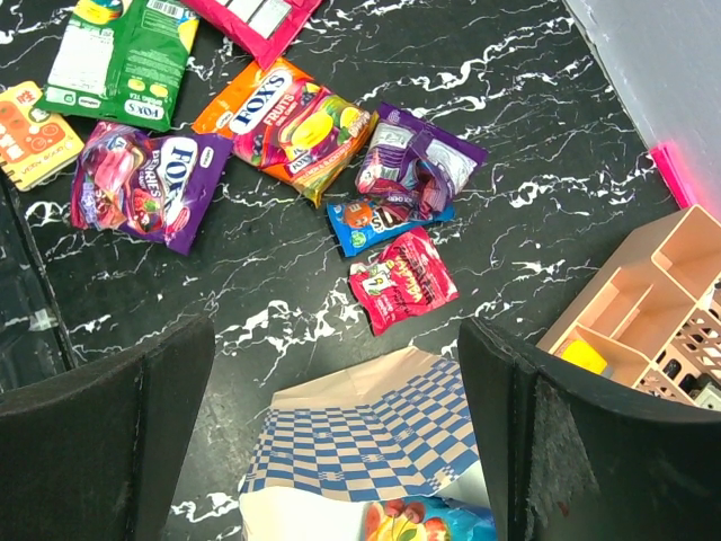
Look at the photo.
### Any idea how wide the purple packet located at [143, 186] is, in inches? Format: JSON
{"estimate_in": 5.4}

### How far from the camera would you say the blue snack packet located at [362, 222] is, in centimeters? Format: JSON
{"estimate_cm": 47.3}

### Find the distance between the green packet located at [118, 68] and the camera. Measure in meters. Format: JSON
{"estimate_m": 0.478}

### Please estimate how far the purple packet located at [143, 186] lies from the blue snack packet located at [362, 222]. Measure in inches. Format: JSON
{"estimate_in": 8.9}

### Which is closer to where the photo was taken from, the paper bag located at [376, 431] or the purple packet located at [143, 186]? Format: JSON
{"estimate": "paper bag"}

